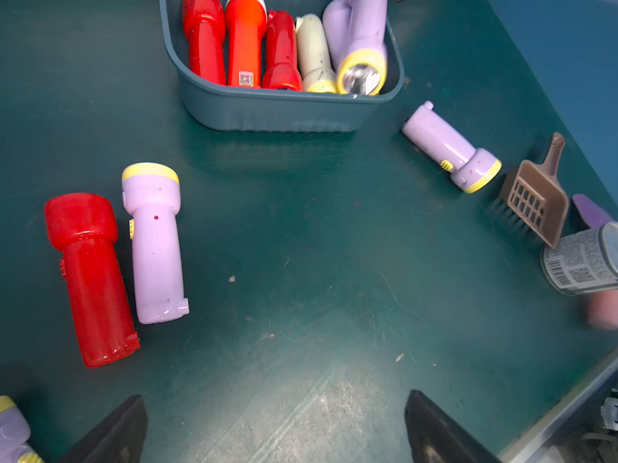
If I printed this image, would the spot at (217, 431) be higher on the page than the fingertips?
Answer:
no
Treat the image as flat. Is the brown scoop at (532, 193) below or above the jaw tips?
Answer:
above
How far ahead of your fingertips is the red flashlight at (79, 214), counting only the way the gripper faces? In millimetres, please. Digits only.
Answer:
113
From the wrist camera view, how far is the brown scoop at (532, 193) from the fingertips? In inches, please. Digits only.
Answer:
17.4
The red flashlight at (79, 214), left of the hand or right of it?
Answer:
left
